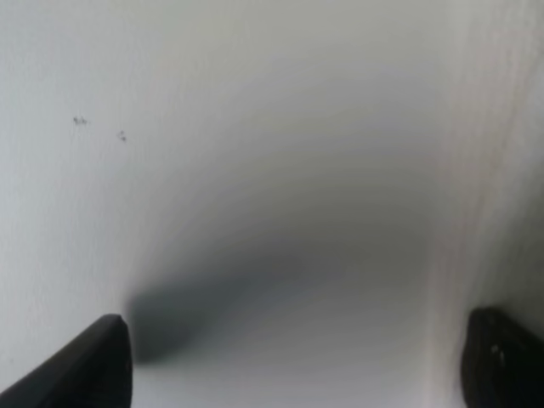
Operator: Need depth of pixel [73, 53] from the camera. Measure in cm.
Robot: roughly 10.9 cm
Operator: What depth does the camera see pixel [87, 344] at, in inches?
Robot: roughly 4.1 in
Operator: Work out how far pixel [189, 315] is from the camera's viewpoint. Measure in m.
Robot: roughly 0.128 m
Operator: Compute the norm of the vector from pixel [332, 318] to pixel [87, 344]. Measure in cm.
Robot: roughly 5.7 cm
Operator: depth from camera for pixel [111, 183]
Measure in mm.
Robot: roughly 118 mm
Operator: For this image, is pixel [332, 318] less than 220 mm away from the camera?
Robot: yes
